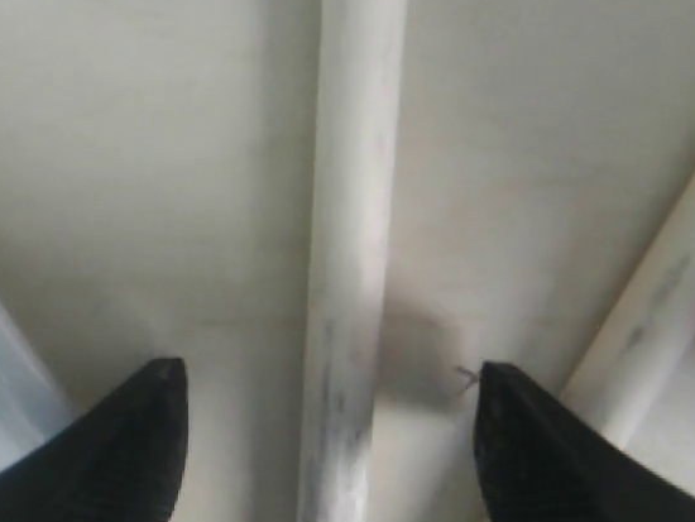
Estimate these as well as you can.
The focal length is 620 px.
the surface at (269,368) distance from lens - 12.5 centimeters.
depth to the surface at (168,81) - 10.7 centimeters.
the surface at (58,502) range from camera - 7.0 centimeters.
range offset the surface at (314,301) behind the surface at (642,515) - 4.9 centimeters.
